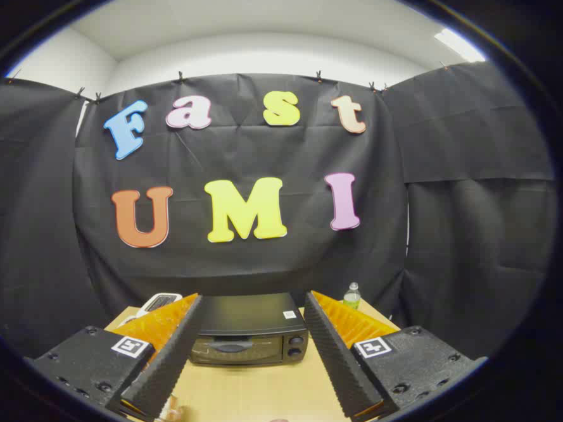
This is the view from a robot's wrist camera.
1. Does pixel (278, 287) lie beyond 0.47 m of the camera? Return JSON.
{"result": true}
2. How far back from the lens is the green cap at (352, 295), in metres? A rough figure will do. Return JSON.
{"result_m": 0.60}
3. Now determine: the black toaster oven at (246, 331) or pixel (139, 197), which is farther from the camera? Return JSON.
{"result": "pixel (139, 197)"}
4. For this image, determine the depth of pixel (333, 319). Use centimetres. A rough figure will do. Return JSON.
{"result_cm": 10}
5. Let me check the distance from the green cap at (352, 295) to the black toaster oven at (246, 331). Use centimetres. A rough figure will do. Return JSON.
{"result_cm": 37}
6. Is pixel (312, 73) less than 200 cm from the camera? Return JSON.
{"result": true}
